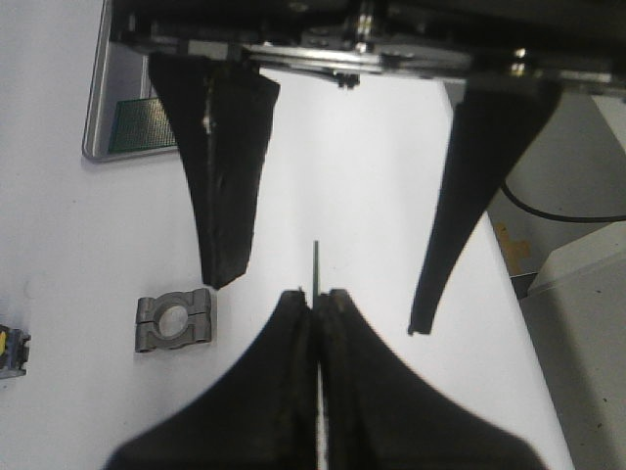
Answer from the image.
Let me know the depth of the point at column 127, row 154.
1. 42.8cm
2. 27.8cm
1
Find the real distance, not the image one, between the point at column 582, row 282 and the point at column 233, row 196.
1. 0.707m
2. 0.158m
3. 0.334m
1
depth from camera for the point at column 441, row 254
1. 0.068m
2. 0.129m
2
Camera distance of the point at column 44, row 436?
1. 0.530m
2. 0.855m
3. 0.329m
3
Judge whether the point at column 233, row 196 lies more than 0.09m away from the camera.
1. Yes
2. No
1
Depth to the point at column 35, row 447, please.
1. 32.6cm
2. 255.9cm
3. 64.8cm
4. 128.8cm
1
